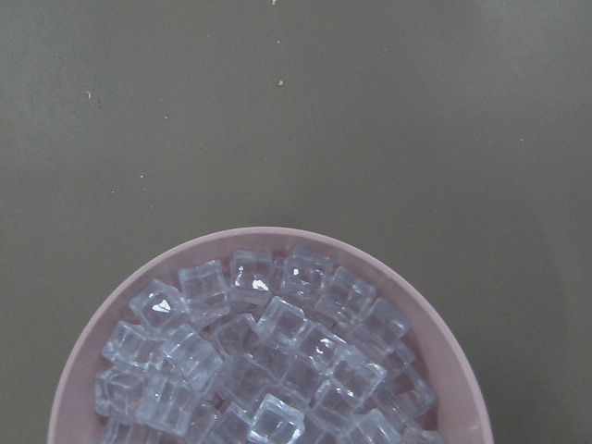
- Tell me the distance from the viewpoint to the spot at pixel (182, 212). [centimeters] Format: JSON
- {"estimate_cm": 31.6}
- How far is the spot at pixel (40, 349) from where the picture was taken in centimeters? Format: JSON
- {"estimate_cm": 30.9}
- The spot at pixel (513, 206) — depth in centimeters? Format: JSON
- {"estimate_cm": 29.1}
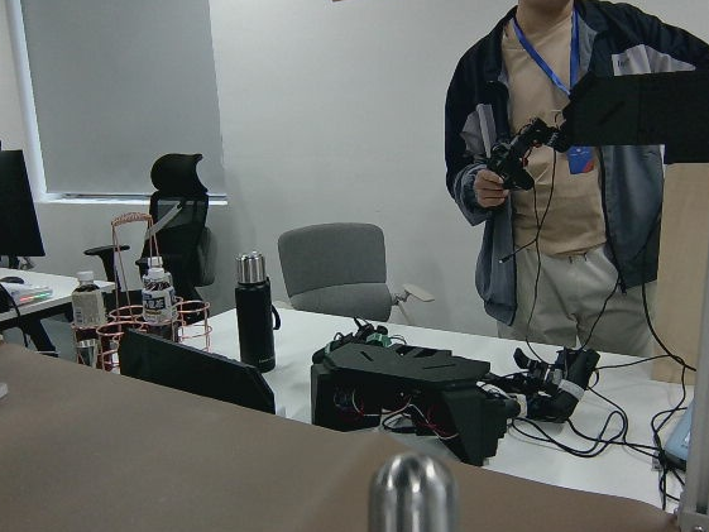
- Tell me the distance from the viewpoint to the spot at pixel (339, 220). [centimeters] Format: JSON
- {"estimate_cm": 282.0}
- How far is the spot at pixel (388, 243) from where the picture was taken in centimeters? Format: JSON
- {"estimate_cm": 271.2}
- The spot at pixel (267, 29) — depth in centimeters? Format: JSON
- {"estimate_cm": 278.1}
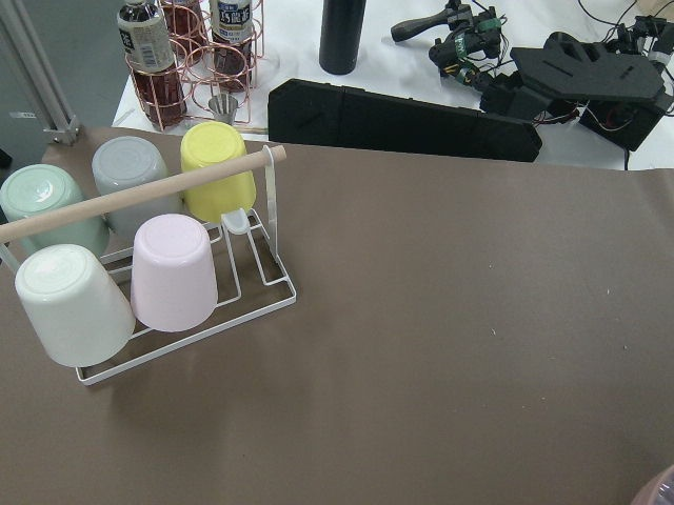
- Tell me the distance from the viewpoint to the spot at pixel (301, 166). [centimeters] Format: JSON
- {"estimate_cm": 64.6}
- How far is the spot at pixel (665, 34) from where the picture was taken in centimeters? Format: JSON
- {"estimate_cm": 92.4}
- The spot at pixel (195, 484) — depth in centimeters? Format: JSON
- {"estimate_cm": 44.0}
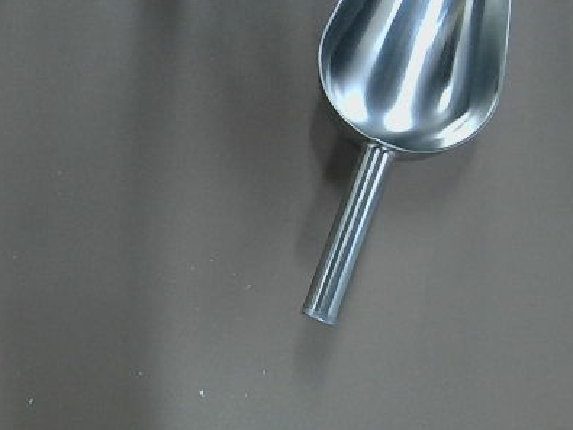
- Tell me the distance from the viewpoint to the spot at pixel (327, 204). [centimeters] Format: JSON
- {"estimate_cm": 39.2}
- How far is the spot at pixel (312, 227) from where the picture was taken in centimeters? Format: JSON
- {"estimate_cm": 39.0}
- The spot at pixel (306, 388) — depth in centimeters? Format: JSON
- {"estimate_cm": 38.5}
